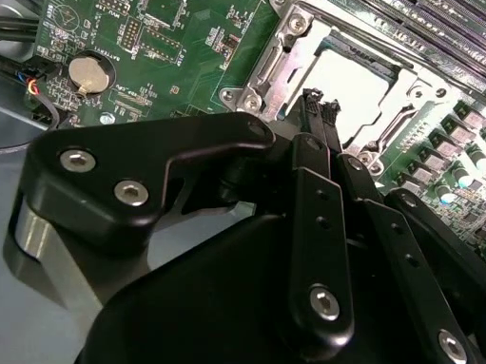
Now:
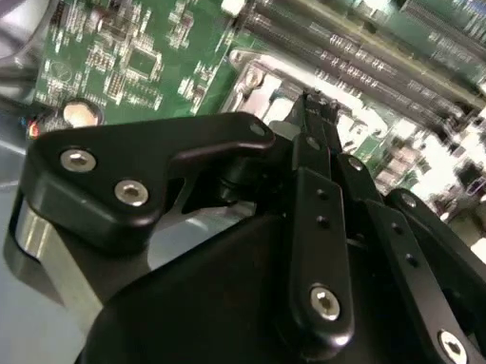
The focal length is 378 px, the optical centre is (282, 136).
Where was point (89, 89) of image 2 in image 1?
[100, 40]
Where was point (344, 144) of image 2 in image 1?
[401, 109]
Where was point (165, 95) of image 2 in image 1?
[191, 47]
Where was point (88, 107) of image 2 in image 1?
[99, 63]
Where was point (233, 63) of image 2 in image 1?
[274, 5]
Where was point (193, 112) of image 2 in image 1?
[222, 69]
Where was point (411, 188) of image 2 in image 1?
[476, 163]
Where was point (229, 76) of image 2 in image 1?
[268, 23]
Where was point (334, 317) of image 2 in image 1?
on the gripper
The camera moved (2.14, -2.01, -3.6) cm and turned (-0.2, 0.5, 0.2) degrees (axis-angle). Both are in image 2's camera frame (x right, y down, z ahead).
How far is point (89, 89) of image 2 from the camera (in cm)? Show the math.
In image 1: (100, 40)
Lens distortion: small
Without the rotation = (100, 40) rotated by (0.2, -0.5, -0.2) degrees = (95, 39)
Shift in y = 39 - 89 = -50 px
Pixels from centre = 39 - 136 = -97 px
Depth = (focal length * move down - pixels from centre * move ahead) / shift = (378 * (-2.01) - (-97) * (-3.6)) / (-50) = (-759.78 - 349.2) / (-50) = -1108.98 / (-50) = 22.2 cm
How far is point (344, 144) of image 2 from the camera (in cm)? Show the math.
In image 1: (401, 109)
Lens distortion: small
Without the rotation = (401, 109) rotated by (0.2, -0.5, -0.2) degrees = (397, 107)
Shift in x = 397 - 344 = 53 px
Pixels from centre = 397 - 282 = 115 px
Depth = (focal length * move right - pixels from centre * move ahead) / shift = (378 * 2.14 - 115 * (-3.6)) / 53 = (808.92 - (-414)) / 53 = 1222.92 / 53 = 23.1 cm
